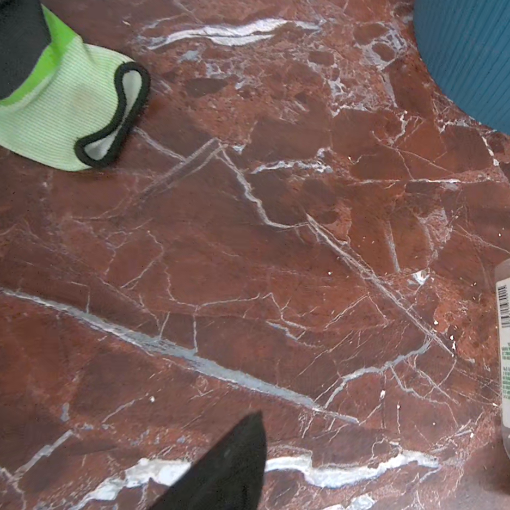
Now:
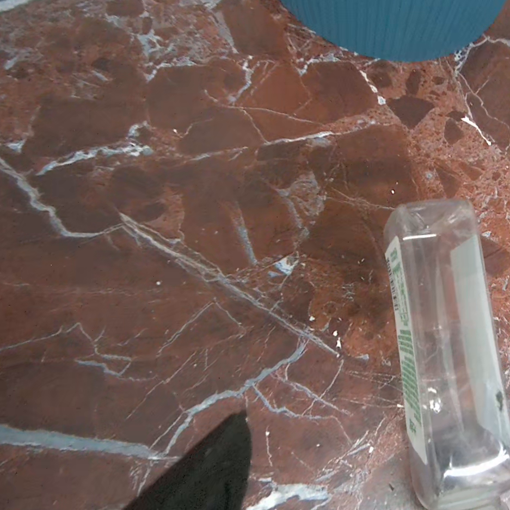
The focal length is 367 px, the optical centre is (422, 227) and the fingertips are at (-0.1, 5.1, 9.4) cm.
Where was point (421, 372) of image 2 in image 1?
out of view
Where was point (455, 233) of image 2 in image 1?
out of view
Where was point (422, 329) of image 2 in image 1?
out of view
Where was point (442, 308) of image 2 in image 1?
out of view
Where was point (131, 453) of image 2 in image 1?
[300, 402]
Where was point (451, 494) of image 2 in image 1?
out of view
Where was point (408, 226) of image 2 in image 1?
out of view
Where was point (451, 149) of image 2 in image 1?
out of view
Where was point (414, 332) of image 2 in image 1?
out of view
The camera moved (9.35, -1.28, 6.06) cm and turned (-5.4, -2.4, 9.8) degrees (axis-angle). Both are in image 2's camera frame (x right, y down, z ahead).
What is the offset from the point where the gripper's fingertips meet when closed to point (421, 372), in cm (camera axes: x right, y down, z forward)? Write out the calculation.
In image 1: out of view, so can't triangulate
Estimated depth ≈ 15.7 cm
Right of the camera ≈ -0.1 cm
Down from the camera ≈ 5.8 cm
From the fingertips = (right, down, depth) - fingertips = (-0.1, 5.8, 15.7) - (-0.1, 5.1, 9.4) = (0.0, 0.7, 6.3) cm
If I closed now, would that point be between the fingertips? no
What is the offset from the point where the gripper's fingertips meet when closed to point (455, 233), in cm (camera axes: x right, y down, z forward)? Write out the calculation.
In image 1: out of view, so can't triangulate
Estimated depth ≈ 17.2 cm
Right of the camera = (x - centre x) * depth / focal length = (455 - 422) * 17.2 / 367 = 1.5 cm
Down from the camera = (y - centre y) * depth / focal length = (233 - 227) * 17.2 / 367 = 0.3 cm
From the fingertips = (right, down, depth) - fingertips = (1.5, 0.3, 17.2) - (-0.1, 5.1, 9.4) = (1.6, -4.8, 7.8) cm
If I closed now, would that point be between the fingertips? no
